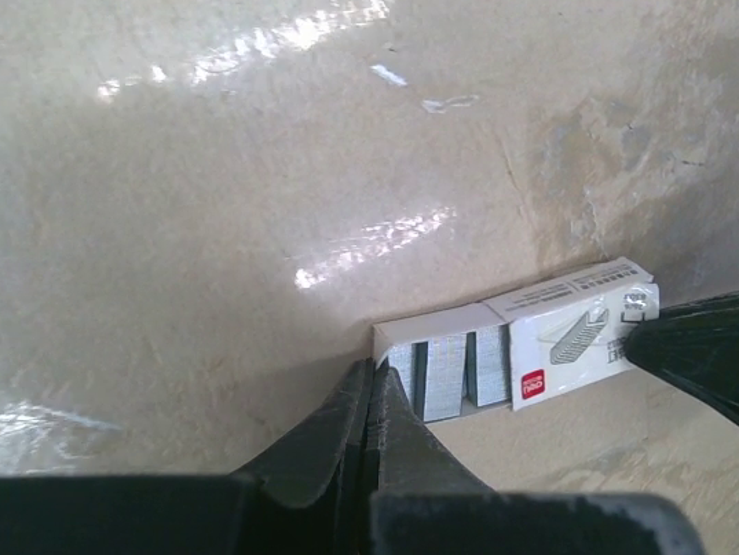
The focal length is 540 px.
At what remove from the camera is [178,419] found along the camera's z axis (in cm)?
14.0

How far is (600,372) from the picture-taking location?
0.545 ft

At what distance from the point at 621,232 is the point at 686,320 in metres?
0.038

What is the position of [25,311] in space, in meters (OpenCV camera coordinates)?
(-0.076, 0.008, 0.123)

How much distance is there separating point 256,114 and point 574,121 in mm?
95

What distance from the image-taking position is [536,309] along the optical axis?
0.154 metres

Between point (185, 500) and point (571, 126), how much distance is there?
159mm

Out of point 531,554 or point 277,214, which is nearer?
point 531,554

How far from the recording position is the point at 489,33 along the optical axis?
0.475ft

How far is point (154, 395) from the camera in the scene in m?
0.137

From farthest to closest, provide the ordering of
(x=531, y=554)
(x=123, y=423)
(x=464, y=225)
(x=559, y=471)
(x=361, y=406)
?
(x=559, y=471)
(x=464, y=225)
(x=123, y=423)
(x=361, y=406)
(x=531, y=554)

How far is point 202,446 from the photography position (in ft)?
0.473

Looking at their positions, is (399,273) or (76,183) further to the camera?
(399,273)

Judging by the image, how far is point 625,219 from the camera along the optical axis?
17.7 cm

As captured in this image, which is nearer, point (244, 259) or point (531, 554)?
point (531, 554)

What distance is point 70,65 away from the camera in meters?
0.115

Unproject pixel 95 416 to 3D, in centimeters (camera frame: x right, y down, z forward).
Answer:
(-6.6, 3.4, 13.3)

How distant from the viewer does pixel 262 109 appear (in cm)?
13.0

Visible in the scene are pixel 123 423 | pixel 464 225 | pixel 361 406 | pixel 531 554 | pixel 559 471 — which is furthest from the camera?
pixel 559 471

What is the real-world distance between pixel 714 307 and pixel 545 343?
0.051 meters

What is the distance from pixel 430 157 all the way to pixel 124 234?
0.260 feet

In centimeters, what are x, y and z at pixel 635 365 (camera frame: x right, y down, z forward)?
(8.5, 2.8, 16.6)

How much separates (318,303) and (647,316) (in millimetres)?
104
